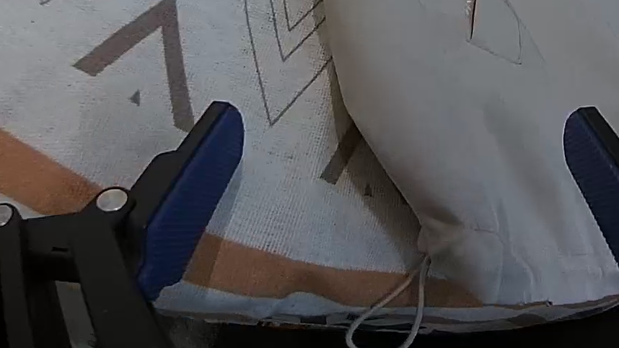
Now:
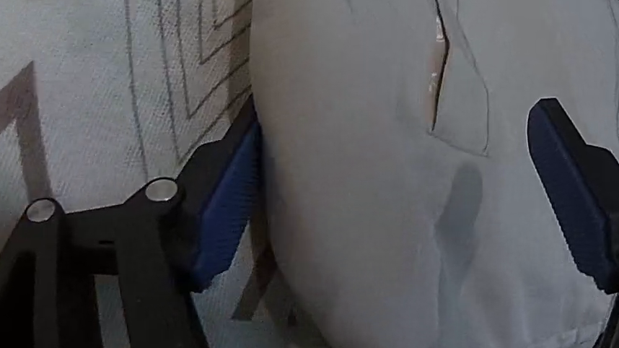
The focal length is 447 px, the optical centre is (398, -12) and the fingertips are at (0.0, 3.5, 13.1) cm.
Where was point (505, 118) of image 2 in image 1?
[540, 50]
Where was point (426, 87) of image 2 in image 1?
[463, 10]
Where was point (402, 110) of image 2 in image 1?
[445, 25]
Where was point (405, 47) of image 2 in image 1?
out of view
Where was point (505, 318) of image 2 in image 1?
[558, 214]
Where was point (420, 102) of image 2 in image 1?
[459, 20]
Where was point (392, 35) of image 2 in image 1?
out of view
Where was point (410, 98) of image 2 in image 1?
[451, 17]
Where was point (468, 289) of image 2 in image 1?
[517, 173]
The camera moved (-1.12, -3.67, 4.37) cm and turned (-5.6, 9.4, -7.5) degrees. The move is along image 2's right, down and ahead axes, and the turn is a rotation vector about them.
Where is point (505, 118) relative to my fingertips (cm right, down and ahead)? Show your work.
Same point in image 1: (540, 50)
Lens distortion: small
Corrected for the turn = (540, 50) rotated by (5.6, -9.4, 7.5) degrees = (456, 17)
Disparity in y = 17 - 118 = -101 px
Pixels from centre = 17 - (-12) = 29 px
Depth = (focal length * move down - pixels from centre * move ahead) / disparity = (447 * (-3.67) - 29 * 4.37) / (-101) = (-1640.49 - 126.73) / (-101) = -1767.22 / (-101) = 17.5 cm
Right of the camera ≈ 4.4 cm
Down from the camera ≈ 5.3 cm
Offset = (right, down, depth) - fingertips = (4.4, 5.3, 17.5) - (0.0, 3.5, 13.1) = (4.4, 1.8, 4.4) cm
If I closed now, would that point be between the fingertips? no
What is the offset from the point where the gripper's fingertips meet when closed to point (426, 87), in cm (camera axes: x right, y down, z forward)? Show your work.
Same point in image 1: (463, 10)
Lens distortion: small
Corrected for the turn = (463, 10) rotated by (5.6, -9.4, 7.5) degrees = (389, -30)
Disparity in y = -30 - 87 = -117 px
Pixels from centre = -30 - (-12) = -18 px
Depth = (focal length * move down - pixels from centre * move ahead) / disparity = (447 * (-3.67) - (-18) * 4.37) / (-117) = (-1640.49 - (-78.66)) / (-117) = -1561.83 / (-117) = 13.3 cm
Right of the camera = (x - centre x) * depth / focal length = (426 - 398) * 13.3 / 447 = 0.8 cm
Down from the camera = (y - centre y) * depth / focal length = (87 - (-12)) * 13.3 / 447 = 2.9 cm
Offset = (right, down, depth) - fingertips = (0.8, 2.9, 13.3) - (0.0, 3.5, 13.1) = (0.8, -0.6, 0.2) cm
If I closed now, would that point be between the fingertips? yes
